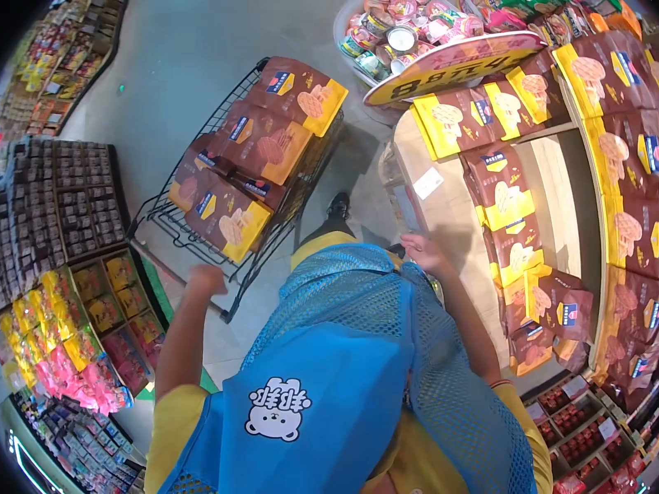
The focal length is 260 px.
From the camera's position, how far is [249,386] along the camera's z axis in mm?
198

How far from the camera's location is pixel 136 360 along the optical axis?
1437 millimetres

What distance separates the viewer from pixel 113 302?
133.7 centimetres

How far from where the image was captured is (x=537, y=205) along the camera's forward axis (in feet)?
1.826

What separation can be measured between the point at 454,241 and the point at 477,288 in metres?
0.185

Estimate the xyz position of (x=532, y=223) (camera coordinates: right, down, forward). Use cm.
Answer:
(60.0, -7.8, 57.9)

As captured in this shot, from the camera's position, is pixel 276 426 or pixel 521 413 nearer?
pixel 276 426

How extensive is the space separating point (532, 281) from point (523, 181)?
30.5cm

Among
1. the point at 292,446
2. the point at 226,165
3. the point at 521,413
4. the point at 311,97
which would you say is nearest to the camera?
the point at 292,446

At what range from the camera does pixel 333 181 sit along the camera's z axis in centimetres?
143.6

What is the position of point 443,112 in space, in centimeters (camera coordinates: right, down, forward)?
(29.4, -36.2, 55.7)

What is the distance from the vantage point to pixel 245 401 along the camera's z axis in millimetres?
181

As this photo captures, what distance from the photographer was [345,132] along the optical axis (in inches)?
53.89

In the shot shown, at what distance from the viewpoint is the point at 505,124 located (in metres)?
0.537

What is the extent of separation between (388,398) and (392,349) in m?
0.057

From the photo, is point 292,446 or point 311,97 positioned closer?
point 292,446

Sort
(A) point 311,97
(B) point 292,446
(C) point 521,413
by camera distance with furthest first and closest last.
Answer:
1. (A) point 311,97
2. (C) point 521,413
3. (B) point 292,446

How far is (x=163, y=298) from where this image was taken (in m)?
1.741

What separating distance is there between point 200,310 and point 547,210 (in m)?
0.883

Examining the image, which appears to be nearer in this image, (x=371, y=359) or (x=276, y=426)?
(x=276, y=426)

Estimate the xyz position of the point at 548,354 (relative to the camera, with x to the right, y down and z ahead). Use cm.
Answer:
(89.2, 43.6, 67.9)

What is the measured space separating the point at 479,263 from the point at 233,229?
73.3 cm

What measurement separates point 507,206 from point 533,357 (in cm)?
62.5
